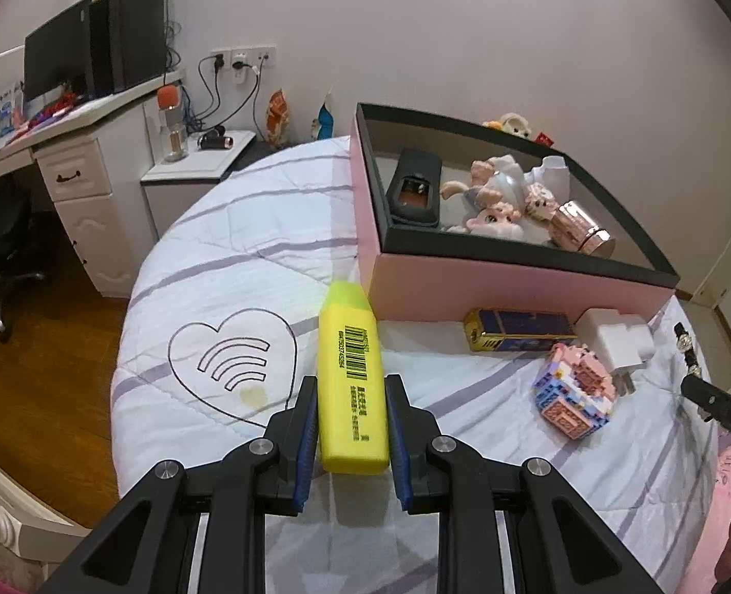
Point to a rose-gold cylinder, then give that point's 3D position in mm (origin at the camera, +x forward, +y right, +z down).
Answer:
(582, 226), at (217, 184, -60)

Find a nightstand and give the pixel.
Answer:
(197, 172)

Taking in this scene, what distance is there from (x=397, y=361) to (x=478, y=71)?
1209mm

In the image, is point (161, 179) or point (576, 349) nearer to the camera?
point (576, 349)

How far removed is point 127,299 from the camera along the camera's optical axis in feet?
3.23

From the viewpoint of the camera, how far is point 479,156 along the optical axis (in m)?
0.33

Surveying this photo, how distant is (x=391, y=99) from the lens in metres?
1.00

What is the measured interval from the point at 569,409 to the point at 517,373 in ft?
0.13

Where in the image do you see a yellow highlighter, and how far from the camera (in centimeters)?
(353, 372), 11.2 centimeters

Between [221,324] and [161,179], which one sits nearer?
[221,324]

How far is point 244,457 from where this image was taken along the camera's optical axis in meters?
0.07

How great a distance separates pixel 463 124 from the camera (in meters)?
0.31

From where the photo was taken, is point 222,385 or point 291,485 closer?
point 291,485

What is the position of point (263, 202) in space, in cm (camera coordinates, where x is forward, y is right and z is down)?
(22.9, -7.8, -7.4)

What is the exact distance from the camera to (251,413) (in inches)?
4.86

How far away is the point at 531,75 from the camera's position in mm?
875

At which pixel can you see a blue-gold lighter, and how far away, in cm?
(520, 329), 16.8 cm

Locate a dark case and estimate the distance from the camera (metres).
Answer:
[415, 188], 0.254 metres

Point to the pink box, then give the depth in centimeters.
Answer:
[459, 285], 15.9 centimeters

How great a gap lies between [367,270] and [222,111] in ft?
3.98

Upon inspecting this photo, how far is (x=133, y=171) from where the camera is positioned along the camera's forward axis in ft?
2.38

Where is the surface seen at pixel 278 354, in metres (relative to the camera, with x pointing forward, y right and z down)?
(0.146, -0.042, 0.027)
